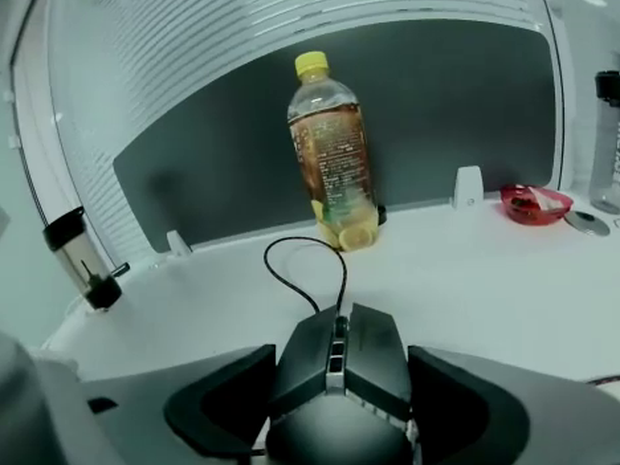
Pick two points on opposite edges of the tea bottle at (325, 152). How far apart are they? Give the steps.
Actual size ≈ 6.9 cm
Endpoints: (296, 160), (366, 142)
Size in pixels = √((366 - 296)² + (160 - 142)²) = 72 px
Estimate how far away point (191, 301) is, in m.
0.210
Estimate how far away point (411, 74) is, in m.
0.184
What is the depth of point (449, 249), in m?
0.186
